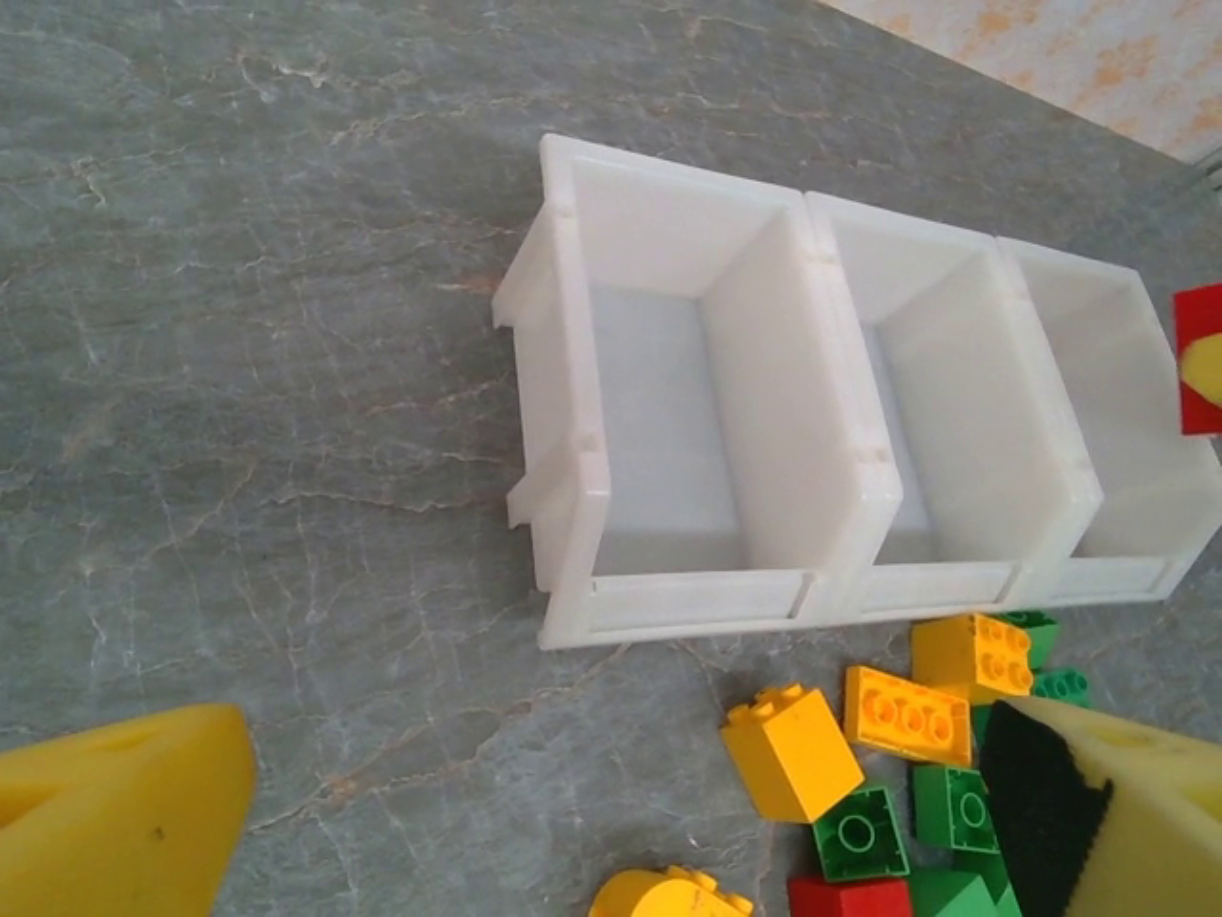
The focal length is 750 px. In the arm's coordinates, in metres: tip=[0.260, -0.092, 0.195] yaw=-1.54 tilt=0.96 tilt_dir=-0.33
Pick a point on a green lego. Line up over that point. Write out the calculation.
Green lego: pixel (1041, 629)
Spot straight below the gripper: (368, 774)
Offset right in the image ≈ 0.303 m
Offset up in the image ≈ 0.066 m
Image right, in the arm's axes = (cos(yaw), sin(yaw)) = (cos(-1.54), sin(-1.54)) = (0.031, -1.000)
Image up, in the arm's axes = (-sin(yaw), cos(yaw)) = (1.000, 0.031)
Move = offset right × image right + offset up × image up = 0.303 × (0.031, -1.000) + 0.066 × (1.000, 0.031) = (0.075, -0.301) m
New position = tip + move = (0.260, -0.092) + (0.075, -0.301) = (0.335, -0.393) m
Distance to move = √(0.075² + (-0.301)²) = 0.310 m
Already lined up (within 0.02 m)? 0.310 ≥ 0.02, so no
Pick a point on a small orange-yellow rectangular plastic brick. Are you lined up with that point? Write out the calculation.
Small orange-yellow rectangular plastic brick: pixel (795, 763)
Spot straight below the gripper: (368, 774)
Offset right in the image ≈ 0.147 m
Offset up in the image ≈ 0.004 m
Image right, in the arm's axes = (cos(yaw), sin(yaw)) = (cos(-1.54), sin(-1.54)) = (0.031, -1.000)
Image up, in the arm's axes = (-sin(yaw), cos(yaw)) = (1.000, 0.031)
Move = offset right × image right + offset up × image up = 0.147 × (0.031, -1.000) + 0.004 × (1.000, 0.031) = (0.009, -0.147) m
New position = tip + move = (0.260, -0.092) + (0.009, -0.147) = (0.269, -0.239) m
Distance to move = √(0.009² + (-0.147)²) = 0.147 m
Lined up (within 0.02 m)? 0.147 ≥ 0.02, so no
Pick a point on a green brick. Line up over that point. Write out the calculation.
Green brick: pixel (860, 841)
Spot straight below the gripper: (368, 774)
Offset right in the image ≈ 0.185 m
Offset up in the image ≈ -0.024 m
Image right, in the arm's axes = (cos(yaw), sin(yaw)) = (cos(-1.54), sin(-1.54)) = (0.031, -1.000)
Image up, in the arm's axes = (-sin(yaw), cos(yaw)) = (1.000, 0.031)
Move = offset right × image right + offset up × image up = 0.185 × (0.031, -1.000) + (-0.024) × (1.000, 0.031) = (-0.018, -0.186) m
New position = tip + move = (0.260, -0.092) + (-0.018, -0.186) = (0.242, -0.278) m
Distance to move = √((-0.018)² + (-0.186)²) = 0.187 m
Already lined up (within 0.02 m)? 0.187 ≥ 0.02, so no
